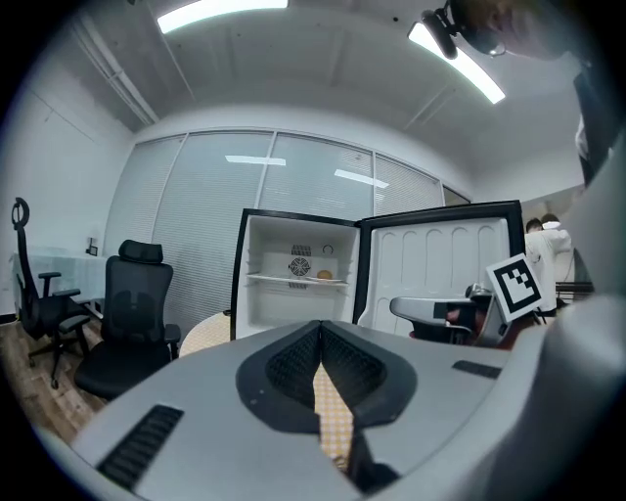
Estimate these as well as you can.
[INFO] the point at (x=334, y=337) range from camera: 0.1 metres.
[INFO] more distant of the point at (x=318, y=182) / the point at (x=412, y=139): The point at (x=412, y=139).
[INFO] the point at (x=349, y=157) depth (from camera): 1.4 metres.
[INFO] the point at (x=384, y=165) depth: 1.5 metres.
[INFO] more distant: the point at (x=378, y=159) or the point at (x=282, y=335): The point at (x=378, y=159).
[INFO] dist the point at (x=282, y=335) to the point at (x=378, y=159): 1.9 metres.
